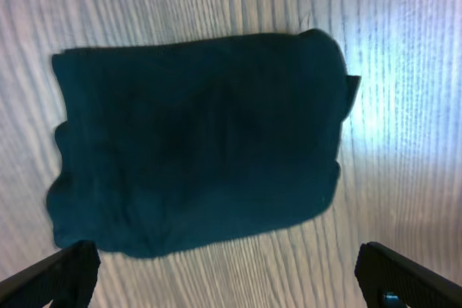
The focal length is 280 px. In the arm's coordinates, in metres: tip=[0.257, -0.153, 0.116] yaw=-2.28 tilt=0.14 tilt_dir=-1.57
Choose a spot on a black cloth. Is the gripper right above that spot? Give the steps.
Black cloth: pixel (198, 136)
Going straight down, the gripper lands at: (213, 160)
Gap right in the picture ≈ -0.009 m
Gap up in the picture ≈ 0.015 m
Picture right, in the arm's axes = (cos(yaw), sin(yaw)) = (cos(-2.28), sin(-2.28)) = (-0.651, -0.759)
Picture up, in the arm's axes = (-sin(yaw), cos(yaw)) = (0.759, -0.651)
Move = gap right · picture right + gap up · picture up = -0.009 · (-0.651, -0.759) + 0.015 · (0.759, -0.651) = (0.017, -0.003) m
Target = tip + move = (0.257, -0.153) + (0.017, -0.003) = (0.274, -0.156) m
Distance to move = √(0.017² + (-0.003)²) = 0.017 m
Lined up (within 0.02 m)? 0.017 < 0.02, so yes
